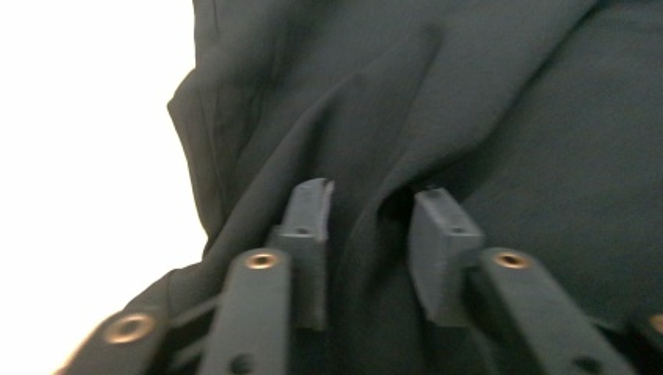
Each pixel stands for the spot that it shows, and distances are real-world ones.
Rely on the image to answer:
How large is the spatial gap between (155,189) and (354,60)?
0.117m

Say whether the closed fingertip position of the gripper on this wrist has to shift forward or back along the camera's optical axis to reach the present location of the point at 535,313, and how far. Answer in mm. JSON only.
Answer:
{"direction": "back", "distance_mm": 57}

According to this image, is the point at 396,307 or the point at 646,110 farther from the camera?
the point at 646,110

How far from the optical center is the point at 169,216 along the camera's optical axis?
151mm

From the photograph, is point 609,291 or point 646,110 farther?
point 646,110

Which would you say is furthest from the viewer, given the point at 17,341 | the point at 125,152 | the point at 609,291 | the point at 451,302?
the point at 125,152

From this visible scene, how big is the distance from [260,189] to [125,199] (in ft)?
0.248

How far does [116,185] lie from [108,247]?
0.032 m

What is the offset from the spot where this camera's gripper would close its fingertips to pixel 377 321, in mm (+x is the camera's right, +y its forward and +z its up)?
(6, 3, -38)

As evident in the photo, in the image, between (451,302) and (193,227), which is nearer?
(451,302)

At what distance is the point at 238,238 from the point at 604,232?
13.2cm

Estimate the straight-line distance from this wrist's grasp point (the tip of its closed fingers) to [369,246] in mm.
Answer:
18

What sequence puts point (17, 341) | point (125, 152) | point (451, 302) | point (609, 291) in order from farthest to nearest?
point (125, 152), point (17, 341), point (609, 291), point (451, 302)

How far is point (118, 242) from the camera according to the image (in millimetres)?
151

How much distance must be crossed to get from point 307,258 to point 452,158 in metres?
0.080

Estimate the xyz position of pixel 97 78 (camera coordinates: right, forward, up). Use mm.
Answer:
(-140, 201, 65)

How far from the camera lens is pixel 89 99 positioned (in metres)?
0.195

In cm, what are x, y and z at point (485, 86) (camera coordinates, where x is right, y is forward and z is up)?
(6.6, 14.5, 4.3)

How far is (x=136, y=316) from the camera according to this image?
0.061 meters

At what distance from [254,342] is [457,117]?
0.118 m

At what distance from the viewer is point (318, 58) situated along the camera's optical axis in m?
0.178

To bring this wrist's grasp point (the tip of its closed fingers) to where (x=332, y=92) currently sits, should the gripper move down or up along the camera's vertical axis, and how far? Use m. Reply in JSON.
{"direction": "up", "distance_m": 0.053}

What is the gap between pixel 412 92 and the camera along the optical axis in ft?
0.526

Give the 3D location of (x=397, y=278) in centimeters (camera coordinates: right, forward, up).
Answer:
(2.4, 12.3, -3.3)

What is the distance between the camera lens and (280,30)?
17.3 centimetres

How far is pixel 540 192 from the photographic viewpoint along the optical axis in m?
0.138

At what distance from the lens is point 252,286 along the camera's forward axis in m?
0.064
